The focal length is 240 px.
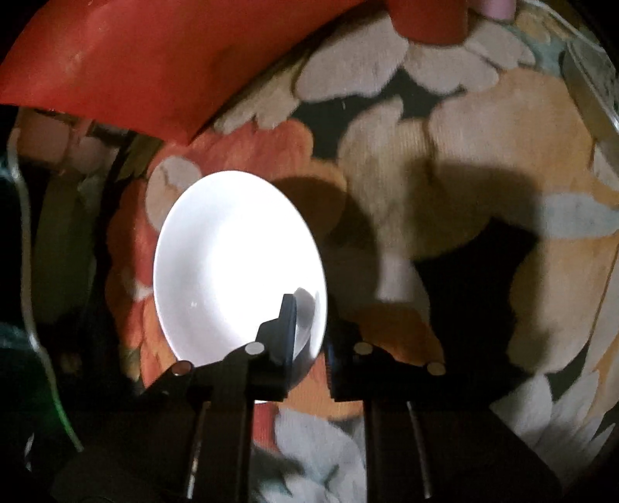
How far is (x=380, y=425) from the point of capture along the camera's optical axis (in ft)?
0.155

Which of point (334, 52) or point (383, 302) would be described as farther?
point (334, 52)

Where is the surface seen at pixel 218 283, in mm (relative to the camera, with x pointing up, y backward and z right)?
(-23, -139, -54)

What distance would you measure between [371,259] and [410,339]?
4.9cm

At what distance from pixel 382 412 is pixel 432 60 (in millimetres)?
196

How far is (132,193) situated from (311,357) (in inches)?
11.66

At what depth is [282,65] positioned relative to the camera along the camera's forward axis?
15.9 centimetres

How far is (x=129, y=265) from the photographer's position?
231 millimetres

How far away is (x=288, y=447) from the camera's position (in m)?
0.134

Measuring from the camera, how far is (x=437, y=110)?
110 mm

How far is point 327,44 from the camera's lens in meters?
0.143

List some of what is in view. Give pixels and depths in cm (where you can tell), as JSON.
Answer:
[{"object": "metal lid", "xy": [595, 84]}, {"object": "bowl", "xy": [232, 262], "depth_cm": 13.7}]

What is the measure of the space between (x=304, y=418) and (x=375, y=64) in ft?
0.822

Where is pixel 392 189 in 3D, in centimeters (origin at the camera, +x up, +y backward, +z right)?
(3.0, -12.0, 4.7)

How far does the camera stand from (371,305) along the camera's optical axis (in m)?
0.121

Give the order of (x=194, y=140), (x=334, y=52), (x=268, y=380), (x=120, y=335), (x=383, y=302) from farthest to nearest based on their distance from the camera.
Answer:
(x=120, y=335) → (x=194, y=140) → (x=334, y=52) → (x=383, y=302) → (x=268, y=380)

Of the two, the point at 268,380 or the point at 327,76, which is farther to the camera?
the point at 327,76

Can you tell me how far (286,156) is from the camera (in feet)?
0.488
